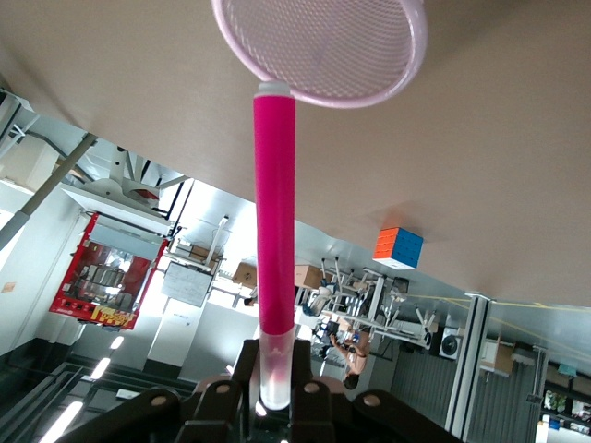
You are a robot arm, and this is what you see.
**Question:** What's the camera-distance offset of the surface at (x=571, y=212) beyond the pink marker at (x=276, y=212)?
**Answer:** The depth of the surface at (x=571, y=212) exceeds that of the pink marker at (x=276, y=212) by 11.1 in.

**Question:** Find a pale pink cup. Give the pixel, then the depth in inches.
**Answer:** (x=324, y=46), 7.3 in

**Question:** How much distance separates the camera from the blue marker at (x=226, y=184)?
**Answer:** I don't see a blue marker.

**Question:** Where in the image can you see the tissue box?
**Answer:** This photo doesn't show any tissue box.

